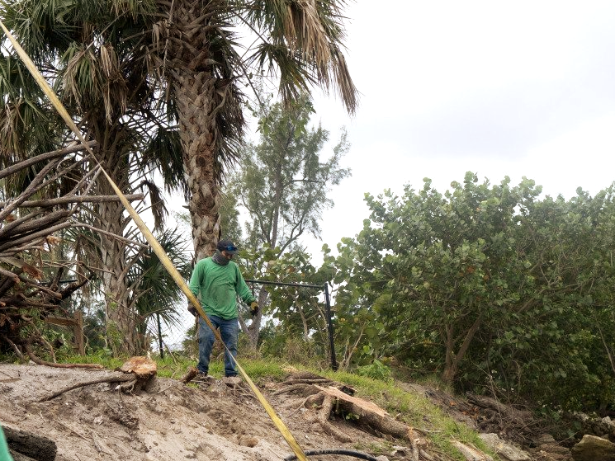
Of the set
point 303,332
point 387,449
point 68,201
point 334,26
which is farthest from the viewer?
point 303,332

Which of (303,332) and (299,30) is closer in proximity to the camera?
(299,30)

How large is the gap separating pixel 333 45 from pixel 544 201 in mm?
12851

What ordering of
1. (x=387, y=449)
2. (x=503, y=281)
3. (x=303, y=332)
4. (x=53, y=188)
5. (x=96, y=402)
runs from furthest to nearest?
(x=503, y=281) → (x=303, y=332) → (x=387, y=449) → (x=53, y=188) → (x=96, y=402)

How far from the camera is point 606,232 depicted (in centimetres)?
2760

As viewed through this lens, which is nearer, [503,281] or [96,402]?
[96,402]

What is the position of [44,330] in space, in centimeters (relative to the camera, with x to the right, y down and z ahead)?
(-245, 94, 991)

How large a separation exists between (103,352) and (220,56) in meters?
4.80

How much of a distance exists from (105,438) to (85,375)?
4.25ft

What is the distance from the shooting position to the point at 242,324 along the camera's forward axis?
17.5 metres

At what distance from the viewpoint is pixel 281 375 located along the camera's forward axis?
14.5 metres

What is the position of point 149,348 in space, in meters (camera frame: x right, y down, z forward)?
(-2.26, 1.68, 15.29)

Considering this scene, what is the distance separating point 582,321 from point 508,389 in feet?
9.73

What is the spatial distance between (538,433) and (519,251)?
4.31 meters

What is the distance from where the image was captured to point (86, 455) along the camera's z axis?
25.6 feet

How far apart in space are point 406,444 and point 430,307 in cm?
1102

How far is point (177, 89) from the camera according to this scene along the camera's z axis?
15106mm

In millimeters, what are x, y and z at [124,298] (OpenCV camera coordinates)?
(-2541, 951, 14826)

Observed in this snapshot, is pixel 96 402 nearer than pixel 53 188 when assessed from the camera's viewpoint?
Yes

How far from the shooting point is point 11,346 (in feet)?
26.3

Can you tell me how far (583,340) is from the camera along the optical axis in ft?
86.7

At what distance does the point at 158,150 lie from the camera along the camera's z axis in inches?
638

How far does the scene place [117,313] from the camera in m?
14.9
